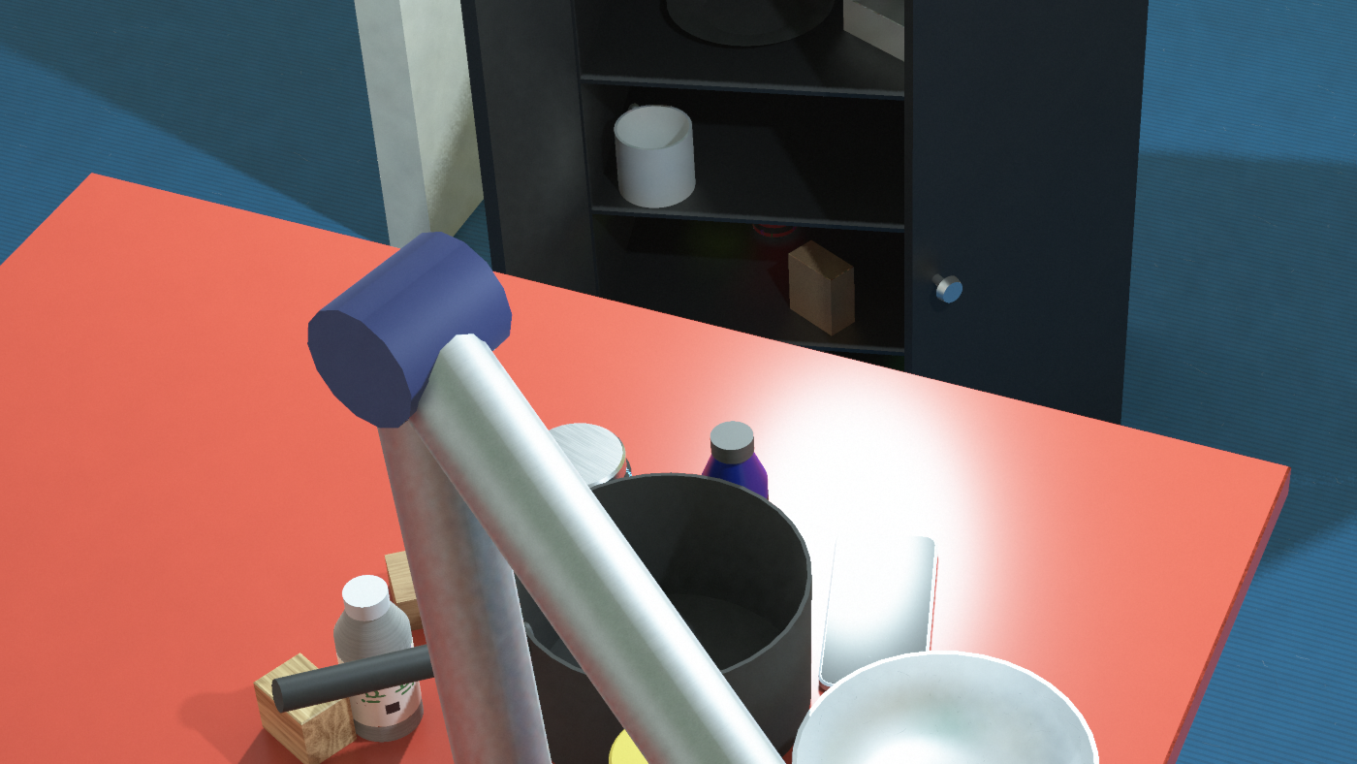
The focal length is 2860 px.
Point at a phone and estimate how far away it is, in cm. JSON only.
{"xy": [877, 601], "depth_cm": 200.7}
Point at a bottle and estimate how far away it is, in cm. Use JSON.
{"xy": [374, 637], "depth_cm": 188.5}
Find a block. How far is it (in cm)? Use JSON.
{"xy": [308, 724], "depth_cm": 190.0}
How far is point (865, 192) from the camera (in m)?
3.11
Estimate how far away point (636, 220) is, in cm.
337.6
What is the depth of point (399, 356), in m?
1.26
